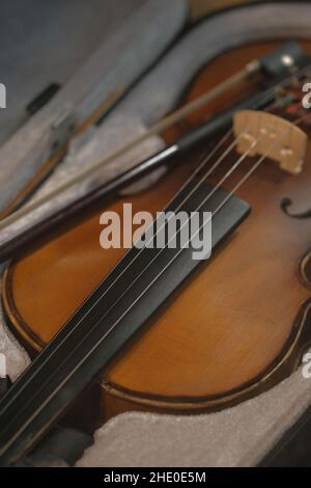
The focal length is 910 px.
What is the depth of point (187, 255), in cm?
40.9
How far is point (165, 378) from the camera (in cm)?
38.9
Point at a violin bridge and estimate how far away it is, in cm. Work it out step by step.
Location: (271, 138)
Opposite edges: (233, 118), (305, 157)
Apparent span = sqrt((305 - 233)^2 + (157 - 118)^2) = 82 px
True span: about 4.0 cm
Distance = focal length * true span / apparent span = 910 * 4.0 / 82 = 44.4 cm
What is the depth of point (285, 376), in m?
0.395
